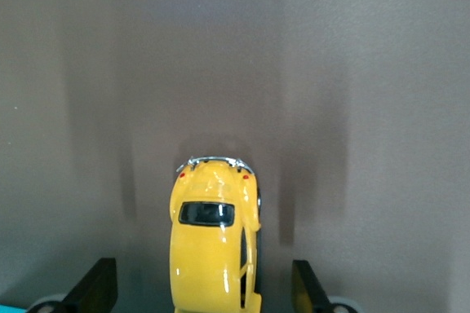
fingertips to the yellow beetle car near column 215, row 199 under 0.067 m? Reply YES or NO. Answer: YES
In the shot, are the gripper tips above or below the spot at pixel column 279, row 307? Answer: above
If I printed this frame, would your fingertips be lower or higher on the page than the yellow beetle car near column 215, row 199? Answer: lower
